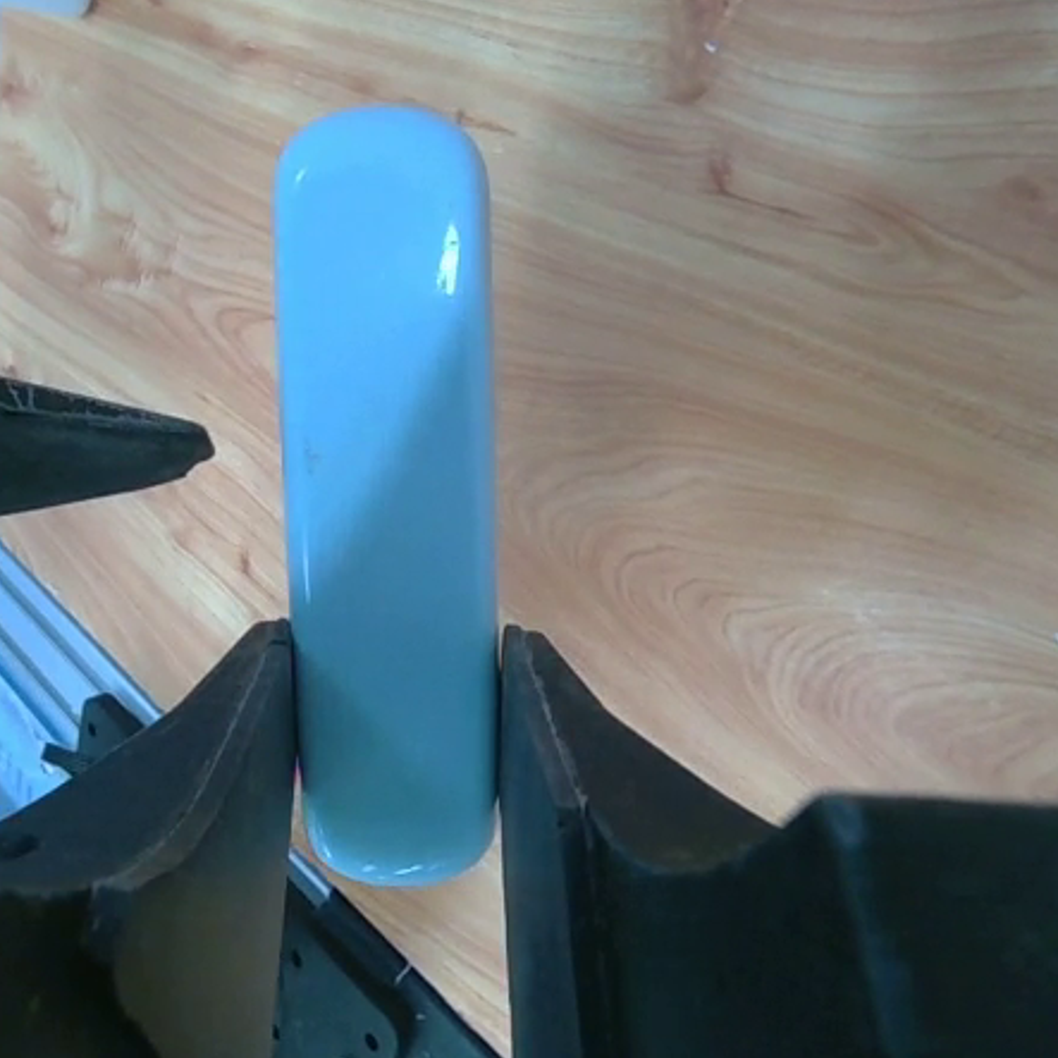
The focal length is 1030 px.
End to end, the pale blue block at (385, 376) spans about 4.0 inches.
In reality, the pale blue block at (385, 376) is 1.0 inches wide.
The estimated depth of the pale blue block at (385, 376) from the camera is 5.1 inches.
